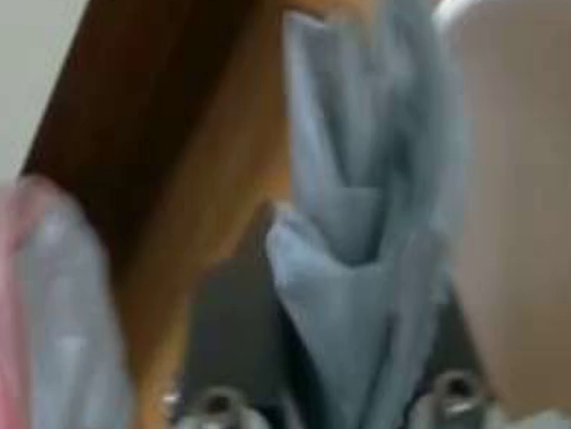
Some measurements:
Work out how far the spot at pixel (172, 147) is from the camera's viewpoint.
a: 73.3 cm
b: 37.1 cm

a

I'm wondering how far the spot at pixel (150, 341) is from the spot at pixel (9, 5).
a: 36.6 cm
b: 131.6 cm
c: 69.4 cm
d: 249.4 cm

a

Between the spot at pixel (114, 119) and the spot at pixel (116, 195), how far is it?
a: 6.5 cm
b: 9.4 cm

a

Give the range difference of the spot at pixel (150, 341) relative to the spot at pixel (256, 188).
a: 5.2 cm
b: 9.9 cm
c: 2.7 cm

b

